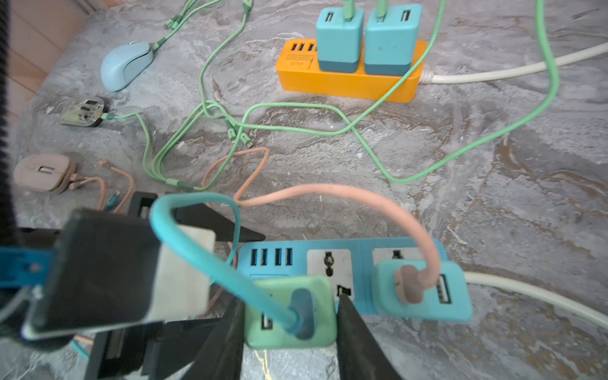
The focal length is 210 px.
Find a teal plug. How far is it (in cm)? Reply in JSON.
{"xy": [391, 32], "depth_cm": 17.3}
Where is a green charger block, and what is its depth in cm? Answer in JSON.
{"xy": [267, 335], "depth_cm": 8.3}
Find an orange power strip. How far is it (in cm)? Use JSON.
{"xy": [302, 77], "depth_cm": 25.0}
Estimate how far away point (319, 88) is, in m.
0.256
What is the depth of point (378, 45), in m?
0.185
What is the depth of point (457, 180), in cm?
19.0
